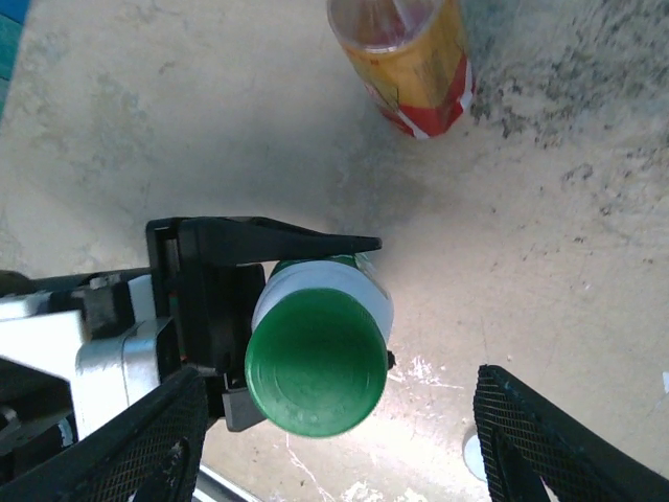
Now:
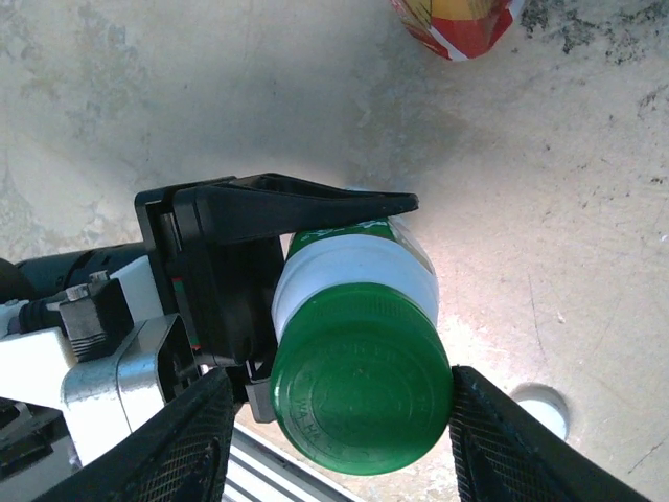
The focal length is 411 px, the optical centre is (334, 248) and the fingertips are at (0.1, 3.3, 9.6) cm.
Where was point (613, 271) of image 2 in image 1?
[550, 315]
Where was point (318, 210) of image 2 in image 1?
[298, 243]
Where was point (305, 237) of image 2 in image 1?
[285, 263]
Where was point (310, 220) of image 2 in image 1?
[291, 250]
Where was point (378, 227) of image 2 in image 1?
[345, 258]
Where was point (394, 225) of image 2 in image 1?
[359, 259]
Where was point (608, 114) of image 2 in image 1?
[539, 186]
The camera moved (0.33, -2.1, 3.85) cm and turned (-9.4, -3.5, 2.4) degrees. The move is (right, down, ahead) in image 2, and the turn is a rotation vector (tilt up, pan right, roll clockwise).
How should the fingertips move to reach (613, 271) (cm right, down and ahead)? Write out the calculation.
In image 1: (550, 315)
Lens distortion: small
Without the rotation = (550, 315) rotated by (9.4, 3.5, -2.4) degrees = (582, 238)
Disparity in y = 238 - 271 = -33 px
Pixels from centre = 238 - 248 = -10 px
Depth = (focal length * move down - pixels from centre * move ahead) / disparity = (411 * (-2.1) - (-10) * 3.85) / (-33) = (-863.1 - (-38.5)) / (-33) = -824.6 / (-33) = 25.0 cm
Right of the camera ≈ 17.2 cm
Down from the camera ≈ 1.4 cm
Offset = (right, down, depth) - fingertips = (17.2, 1.4, 25.0) - (0.1, 3.3, 9.6) = (17.1, -1.9, 15.4) cm
Is that point where the fingertips would close? no
